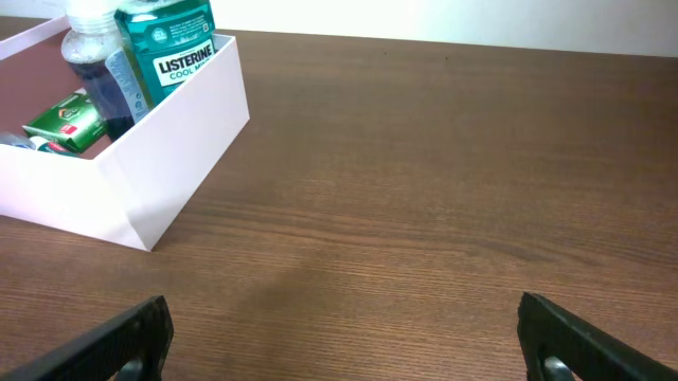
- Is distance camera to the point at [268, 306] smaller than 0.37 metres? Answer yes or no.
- yes
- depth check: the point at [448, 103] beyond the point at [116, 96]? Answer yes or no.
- yes
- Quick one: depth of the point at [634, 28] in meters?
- 0.530 metres
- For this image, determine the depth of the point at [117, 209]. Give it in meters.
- 0.231 metres
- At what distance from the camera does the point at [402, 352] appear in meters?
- 0.219 metres
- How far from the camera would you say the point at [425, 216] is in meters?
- 0.300 metres
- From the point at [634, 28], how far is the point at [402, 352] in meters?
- 0.633 metres
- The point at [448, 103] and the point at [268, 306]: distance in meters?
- 0.334 metres
